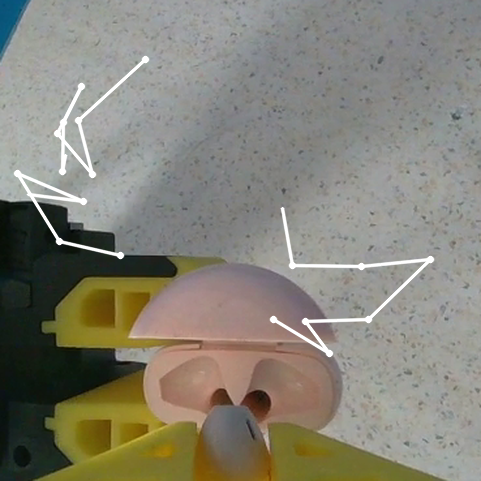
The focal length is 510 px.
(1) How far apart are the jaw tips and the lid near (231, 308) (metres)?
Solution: 0.028 metres.
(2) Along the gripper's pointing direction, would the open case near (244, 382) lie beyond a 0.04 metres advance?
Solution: Nope.
